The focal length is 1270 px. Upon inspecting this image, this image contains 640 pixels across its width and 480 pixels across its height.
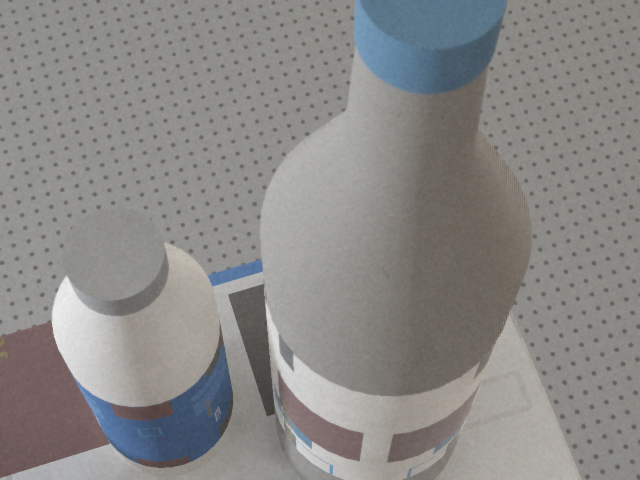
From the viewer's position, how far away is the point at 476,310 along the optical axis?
33.7 cm

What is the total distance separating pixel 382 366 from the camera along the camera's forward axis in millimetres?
348

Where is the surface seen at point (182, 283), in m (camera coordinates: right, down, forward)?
(-0.043, 0.014, 0.401)

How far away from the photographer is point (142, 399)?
16.43 inches

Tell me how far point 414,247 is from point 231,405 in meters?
0.210

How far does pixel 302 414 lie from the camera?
0.428 metres

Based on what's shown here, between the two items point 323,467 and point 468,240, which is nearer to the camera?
point 468,240

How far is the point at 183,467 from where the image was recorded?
50.5 centimetres

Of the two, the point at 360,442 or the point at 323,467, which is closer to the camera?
the point at 360,442

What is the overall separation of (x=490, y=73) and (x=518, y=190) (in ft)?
4.419

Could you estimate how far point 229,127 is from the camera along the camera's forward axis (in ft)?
5.363

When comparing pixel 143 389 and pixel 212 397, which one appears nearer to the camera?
pixel 143 389

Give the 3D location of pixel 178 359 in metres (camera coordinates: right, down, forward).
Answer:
(-0.045, 0.038, 0.407)

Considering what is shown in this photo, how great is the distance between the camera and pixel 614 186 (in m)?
1.605

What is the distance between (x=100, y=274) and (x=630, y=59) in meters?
1.415

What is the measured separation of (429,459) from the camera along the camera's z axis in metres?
0.462

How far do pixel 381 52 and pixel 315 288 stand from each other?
3.81 inches
